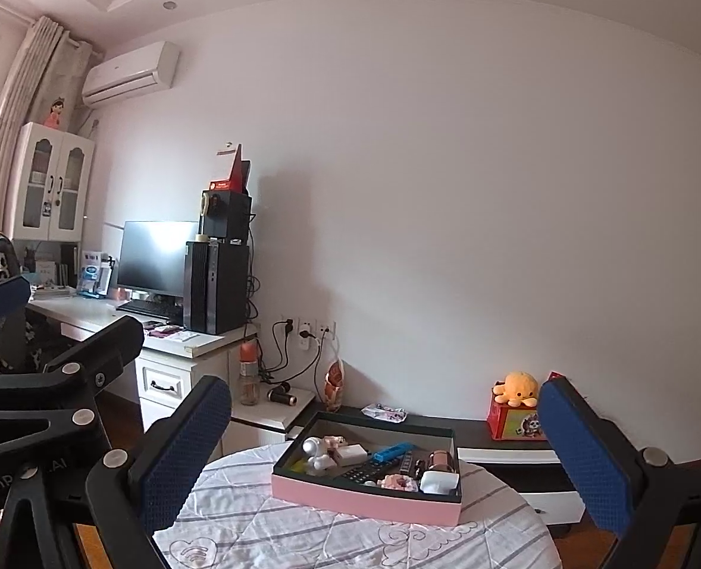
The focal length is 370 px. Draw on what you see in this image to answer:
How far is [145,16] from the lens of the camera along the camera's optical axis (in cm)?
169.1

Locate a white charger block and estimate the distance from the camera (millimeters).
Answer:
[440, 481], 487 millimeters

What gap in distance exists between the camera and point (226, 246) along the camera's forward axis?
4.706 feet

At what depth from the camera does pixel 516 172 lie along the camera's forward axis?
57.69 inches

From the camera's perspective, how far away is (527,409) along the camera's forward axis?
4.192ft

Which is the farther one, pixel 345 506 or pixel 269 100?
pixel 269 100

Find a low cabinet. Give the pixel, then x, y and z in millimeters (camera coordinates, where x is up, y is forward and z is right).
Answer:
[507, 454], at (-653, 1193, 583)

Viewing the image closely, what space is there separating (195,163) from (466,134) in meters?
1.402

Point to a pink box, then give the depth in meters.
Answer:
(364, 506), 0.465 meters

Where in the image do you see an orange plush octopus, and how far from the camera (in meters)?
(517,386), 1.308 meters

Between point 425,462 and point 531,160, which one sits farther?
point 531,160

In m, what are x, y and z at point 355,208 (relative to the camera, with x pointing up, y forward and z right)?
(0.339, 1.616, 0.020)

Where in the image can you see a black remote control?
(364, 475)

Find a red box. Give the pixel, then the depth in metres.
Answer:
[514,422], 1.292 metres

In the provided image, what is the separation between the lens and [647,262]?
1332mm

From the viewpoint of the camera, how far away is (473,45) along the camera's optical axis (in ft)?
4.837

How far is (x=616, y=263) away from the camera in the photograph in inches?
53.98

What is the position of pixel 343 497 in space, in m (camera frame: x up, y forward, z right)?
(-0.310, 0.472, -0.016)

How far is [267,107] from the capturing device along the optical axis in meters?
1.702

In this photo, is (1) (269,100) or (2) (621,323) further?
(1) (269,100)

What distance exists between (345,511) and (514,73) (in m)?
1.855

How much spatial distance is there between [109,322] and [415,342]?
1.382 m

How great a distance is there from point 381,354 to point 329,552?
124.1 cm
